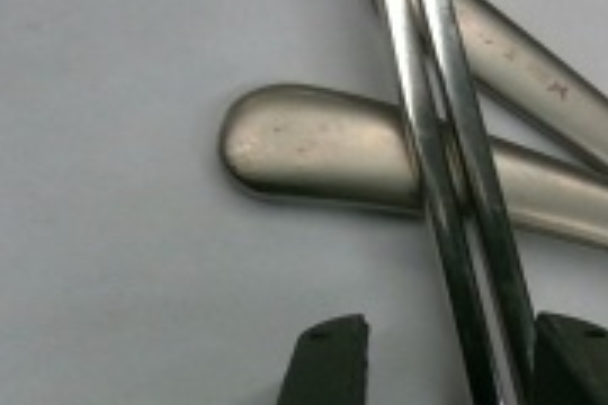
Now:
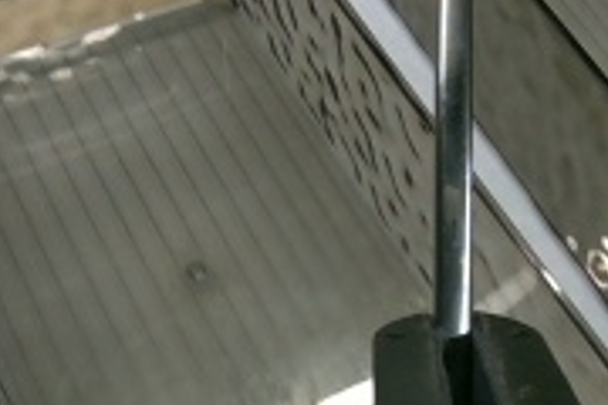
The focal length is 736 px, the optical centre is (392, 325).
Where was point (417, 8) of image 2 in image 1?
out of view
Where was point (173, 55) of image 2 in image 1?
out of view
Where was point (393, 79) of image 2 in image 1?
out of view
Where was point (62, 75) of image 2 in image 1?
out of view
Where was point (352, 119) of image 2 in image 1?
out of view
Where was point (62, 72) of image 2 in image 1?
out of view
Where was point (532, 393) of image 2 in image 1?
on the gripper
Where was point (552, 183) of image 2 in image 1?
out of view
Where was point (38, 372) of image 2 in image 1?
out of view
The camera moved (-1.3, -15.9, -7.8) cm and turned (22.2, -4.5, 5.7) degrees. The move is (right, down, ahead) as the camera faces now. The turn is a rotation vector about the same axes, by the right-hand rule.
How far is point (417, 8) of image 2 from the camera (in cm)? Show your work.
Match in image 1: out of view, so can't triangulate
Estimated depth ≈ 32.6 cm
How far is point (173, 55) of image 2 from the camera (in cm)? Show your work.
Match in image 1: out of view, so can't triangulate
Estimated depth ≈ 31.6 cm
